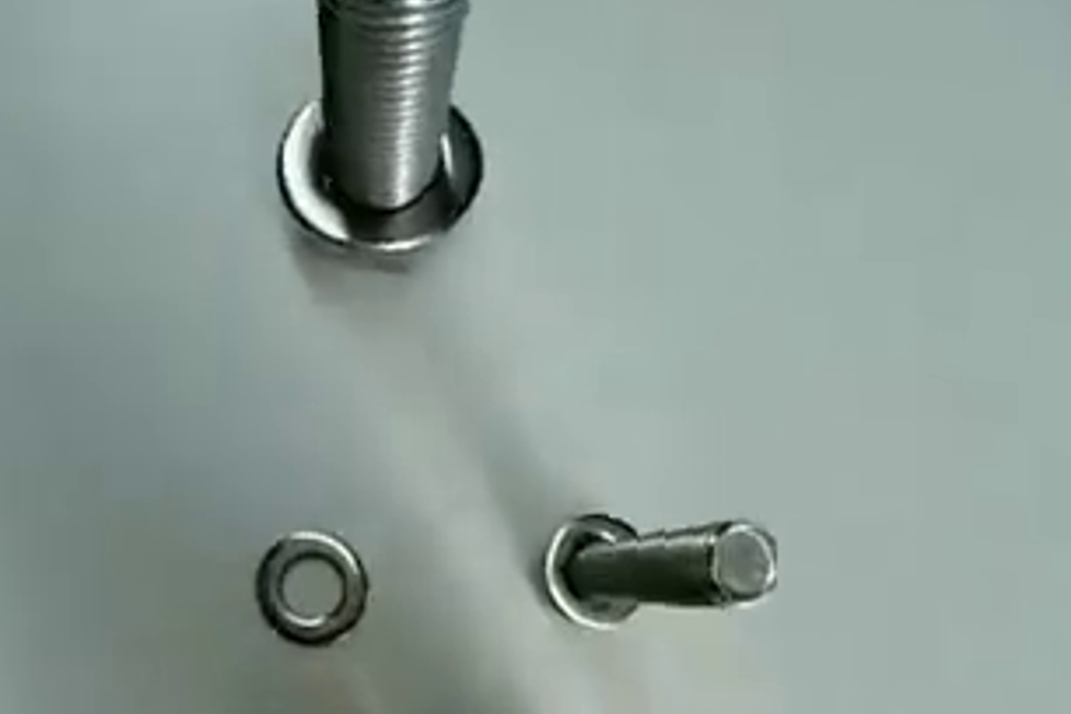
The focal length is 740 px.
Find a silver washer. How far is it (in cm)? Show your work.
Pixel: (309, 547)
Edges: (311, 533), (311, 645)
Size in the image = 645 − 533 = 112 px
Physical size ≈ 2.0 cm
Distance = focal length × physical size / size in the image = 740 × 2.0 / 112 = 13.2 cm
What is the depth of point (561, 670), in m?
0.127
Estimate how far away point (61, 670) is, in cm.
11.9
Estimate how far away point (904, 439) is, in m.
0.141
